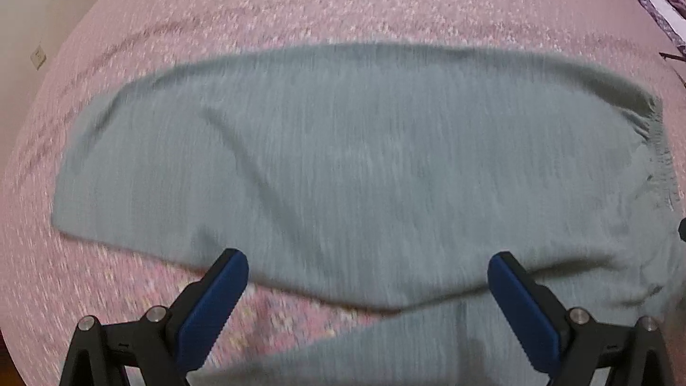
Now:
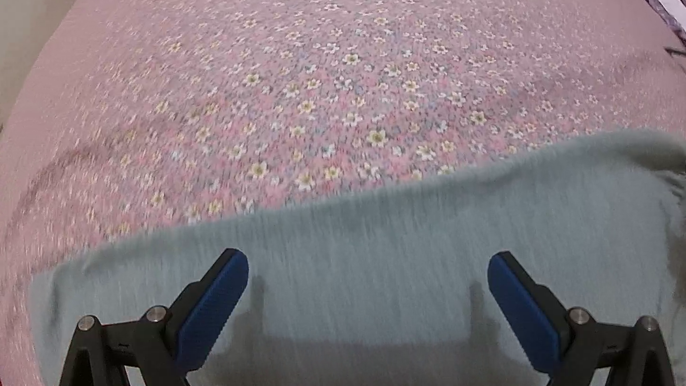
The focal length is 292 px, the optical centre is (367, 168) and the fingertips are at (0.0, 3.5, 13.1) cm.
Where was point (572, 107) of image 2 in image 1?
[534, 46]
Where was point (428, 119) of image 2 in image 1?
[417, 24]
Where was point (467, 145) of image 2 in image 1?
[441, 41]
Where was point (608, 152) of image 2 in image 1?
[560, 66]
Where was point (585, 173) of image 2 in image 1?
[536, 75]
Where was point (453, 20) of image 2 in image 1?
out of view
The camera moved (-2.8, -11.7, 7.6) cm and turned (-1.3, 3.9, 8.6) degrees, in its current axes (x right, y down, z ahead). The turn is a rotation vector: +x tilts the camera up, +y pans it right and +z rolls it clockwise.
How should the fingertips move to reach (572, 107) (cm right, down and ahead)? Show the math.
Match in image 1: (534, 46)
Lens distortion: too large to triangulate
Estimated depth ≈ 20.1 cm
Right of the camera ≈ 17.6 cm
Down from the camera ≈ -5.2 cm
Offset = (right, down, depth) - fingertips = (17.6, -5.2, 20.1) - (0.0, 3.5, 13.1) = (17.6, -8.7, 7.0) cm
If I closed now, would that point be between the fingertips? no
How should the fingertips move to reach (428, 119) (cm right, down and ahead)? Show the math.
Match in image 1: (417, 24)
Lens distortion: too large to triangulate
Estimated depth ≈ 17.5 cm
Right of the camera = (x - centre x) · depth / focal length = (428 - 367) · 17.5 / 292 = 3.7 cm
Down from the camera = (y - centre y) · depth / focal length = (119 - 168) · 17.5 / 292 = -2.9 cm
Offset = (right, down, depth) - fingertips = (3.7, -2.9, 17.5) - (0.0, 3.5, 13.1) = (3.7, -6.4, 4.4) cm
If I closed now, would that point be between the fingertips? no
